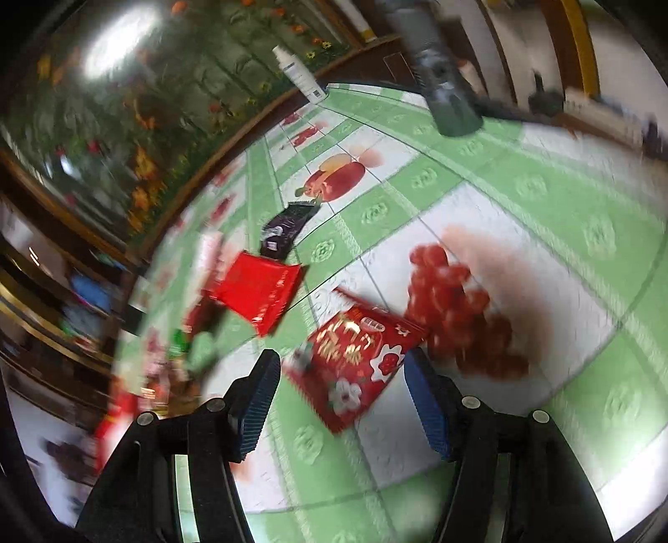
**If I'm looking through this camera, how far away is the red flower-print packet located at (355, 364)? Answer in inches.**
About 5.2 in.

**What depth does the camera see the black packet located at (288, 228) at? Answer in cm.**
About 22.0 cm.

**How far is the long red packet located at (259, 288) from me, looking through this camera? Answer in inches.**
About 8.0 in.

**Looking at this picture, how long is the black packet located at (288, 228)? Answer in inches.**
About 2.5 in.

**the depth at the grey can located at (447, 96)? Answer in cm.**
About 14.6 cm.

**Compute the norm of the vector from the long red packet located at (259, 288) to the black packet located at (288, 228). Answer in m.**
About 0.060 m.

